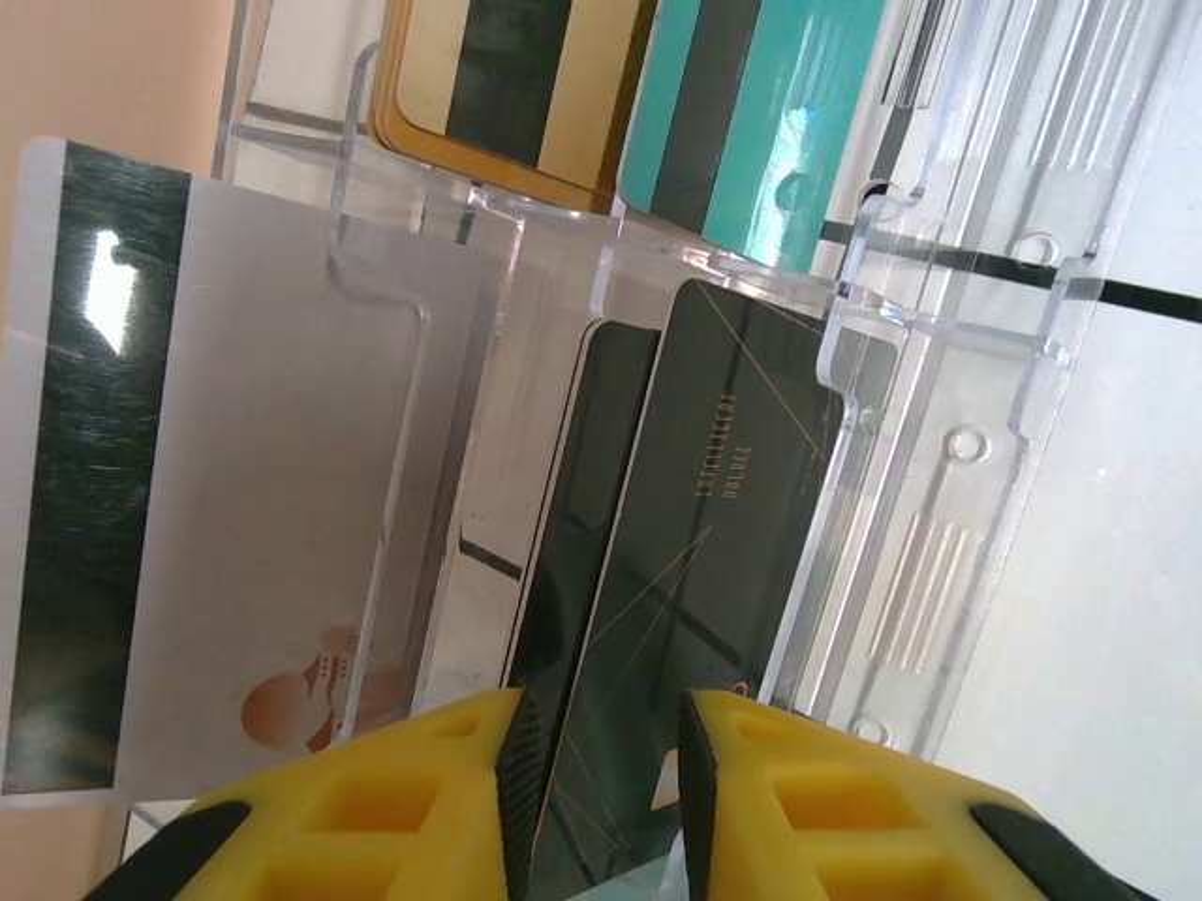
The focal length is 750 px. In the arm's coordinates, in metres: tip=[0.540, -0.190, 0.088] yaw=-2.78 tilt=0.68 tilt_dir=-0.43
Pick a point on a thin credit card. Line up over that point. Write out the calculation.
Thin credit card: at (740, 421)
Going straight down, the gripper lands at: (623, 715)
Gap right in the picture: about 0.011 m
Gap up in the picture: about 0.038 m
Picture right, in the arm's axes = (cos(yaw), sin(yaw)) = (cos(-2.78), sin(-2.78)) = (-0.935, -0.354)
Picture up, in the arm's axes = (-sin(yaw), cos(yaw)) = (0.354, -0.935)
Move = gap right * picture right + gap up * picture up = 0.011 * (-0.935, -0.354) + 0.038 * (0.354, -0.935) = (0.003, -0.039) m
New position = tip + move = (0.540, -0.190) + (0.003, -0.039) = (0.543, -0.229) m
Distance to move = sqrt(0.003^2 + (-0.039)^2) = 0.039 m
Lined up to begin with (within 0.02 m)? 0.039 >= 0.02, so no
